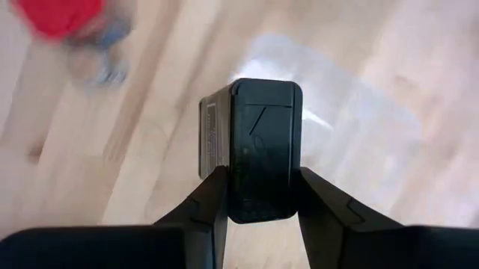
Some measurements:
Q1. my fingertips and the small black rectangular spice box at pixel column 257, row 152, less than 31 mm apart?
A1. yes

